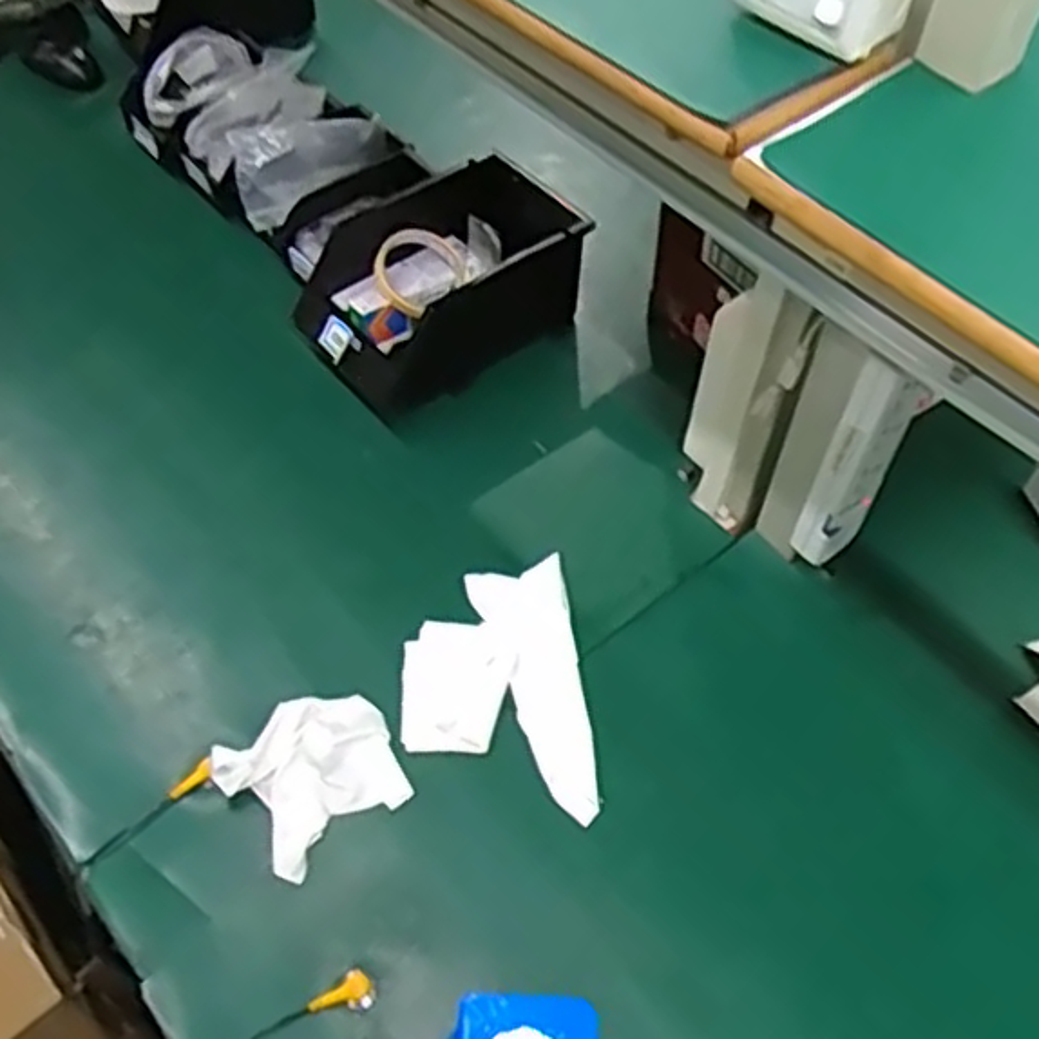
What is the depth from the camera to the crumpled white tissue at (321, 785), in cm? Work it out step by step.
Edge pixels: (227, 798), (369, 701)
Real span across the view ≈ 12.3 cm
Apparent span = √((369 - 227)² + (798 - 701)²) = 172 px
Focal length ≈ 1080 px
Depth = focal length · real span / apparent span = 1080 · 12.3 / 172 = 77.2 cm
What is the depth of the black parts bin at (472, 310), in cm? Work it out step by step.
Edge pixels: (316, 354), (578, 213)
Real span across the view ≈ 28.6 cm
Apparent span = √((578 - 316)² + (354 - 213)²) = 298 px
Depth = focal length · real span / apparent span = 1080 · 28.6 / 298 = 103.7 cm
